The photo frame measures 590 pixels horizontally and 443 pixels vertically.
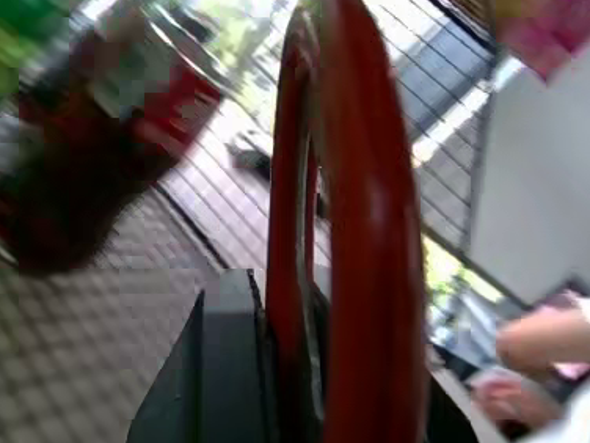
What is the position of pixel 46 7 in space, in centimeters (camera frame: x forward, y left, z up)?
(24.7, 10.1, 8.8)

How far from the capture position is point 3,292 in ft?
0.75

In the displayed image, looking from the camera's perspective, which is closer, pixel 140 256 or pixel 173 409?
pixel 173 409

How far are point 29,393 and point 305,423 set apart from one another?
0.542 feet

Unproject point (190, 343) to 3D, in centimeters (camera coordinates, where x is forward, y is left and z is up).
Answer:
(7.2, 1.2, -1.4)

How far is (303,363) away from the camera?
2.80 inches

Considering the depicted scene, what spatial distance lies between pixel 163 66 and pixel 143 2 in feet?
0.12

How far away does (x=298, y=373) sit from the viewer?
71mm

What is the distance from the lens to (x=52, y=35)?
0.26m

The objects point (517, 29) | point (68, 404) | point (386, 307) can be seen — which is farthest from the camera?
point (517, 29)

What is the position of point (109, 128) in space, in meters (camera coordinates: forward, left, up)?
(0.244, 0.074, 0.037)

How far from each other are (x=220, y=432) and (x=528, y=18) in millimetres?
258

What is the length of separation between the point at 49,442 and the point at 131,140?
0.387 feet

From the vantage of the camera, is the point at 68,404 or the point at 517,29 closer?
the point at 68,404

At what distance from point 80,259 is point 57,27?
0.10 m

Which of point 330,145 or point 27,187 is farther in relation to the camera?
point 27,187

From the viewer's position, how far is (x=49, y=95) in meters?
0.26

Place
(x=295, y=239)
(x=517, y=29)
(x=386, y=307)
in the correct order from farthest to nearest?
(x=517, y=29)
(x=295, y=239)
(x=386, y=307)

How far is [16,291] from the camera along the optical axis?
234 millimetres

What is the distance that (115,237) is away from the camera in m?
0.33

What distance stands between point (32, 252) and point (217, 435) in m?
0.22

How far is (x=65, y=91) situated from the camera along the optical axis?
0.823 ft

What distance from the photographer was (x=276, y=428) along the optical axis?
0.07 meters
